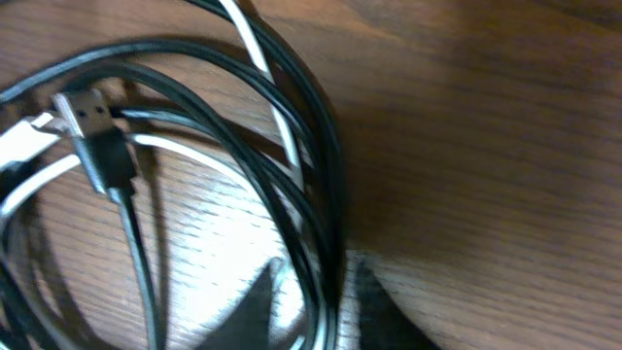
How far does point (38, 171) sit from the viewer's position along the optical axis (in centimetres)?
11.6

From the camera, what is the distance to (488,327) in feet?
0.341

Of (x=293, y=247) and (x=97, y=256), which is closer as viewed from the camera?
(x=293, y=247)

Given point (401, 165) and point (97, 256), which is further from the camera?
point (97, 256)

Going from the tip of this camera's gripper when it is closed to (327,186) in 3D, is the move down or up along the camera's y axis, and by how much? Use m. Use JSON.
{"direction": "up", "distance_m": 0.031}

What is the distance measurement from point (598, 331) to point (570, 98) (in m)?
0.074

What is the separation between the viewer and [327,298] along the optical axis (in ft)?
0.319

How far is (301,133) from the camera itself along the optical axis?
0.095 m

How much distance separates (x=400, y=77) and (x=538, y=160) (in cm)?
4.8

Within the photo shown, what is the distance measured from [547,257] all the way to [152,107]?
0.133 meters

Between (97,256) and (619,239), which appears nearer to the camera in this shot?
(619,239)

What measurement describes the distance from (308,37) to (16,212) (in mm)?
127

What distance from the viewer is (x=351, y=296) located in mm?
108

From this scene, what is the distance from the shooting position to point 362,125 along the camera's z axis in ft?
0.323

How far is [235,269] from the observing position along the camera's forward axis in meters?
0.112

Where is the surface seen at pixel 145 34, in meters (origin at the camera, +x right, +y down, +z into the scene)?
(-0.053, -0.045, 0.102)

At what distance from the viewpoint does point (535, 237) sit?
0.097 meters

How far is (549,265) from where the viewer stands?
9.8 centimetres

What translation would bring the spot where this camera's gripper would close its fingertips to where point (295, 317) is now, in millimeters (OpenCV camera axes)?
(-4, 16, 17)

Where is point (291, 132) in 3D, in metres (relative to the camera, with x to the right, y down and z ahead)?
(-0.005, -0.012, 0.096)

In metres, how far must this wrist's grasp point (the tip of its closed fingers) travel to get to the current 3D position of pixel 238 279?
0.031

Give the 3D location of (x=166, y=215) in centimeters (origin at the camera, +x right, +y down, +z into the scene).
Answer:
(-5.0, 1.5, 11.2)

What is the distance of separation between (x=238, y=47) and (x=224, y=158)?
3.6 cm

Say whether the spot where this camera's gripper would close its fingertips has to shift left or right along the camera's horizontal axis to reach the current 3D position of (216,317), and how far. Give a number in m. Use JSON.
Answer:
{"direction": "left", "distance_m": 0.034}

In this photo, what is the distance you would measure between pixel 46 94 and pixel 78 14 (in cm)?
3.1
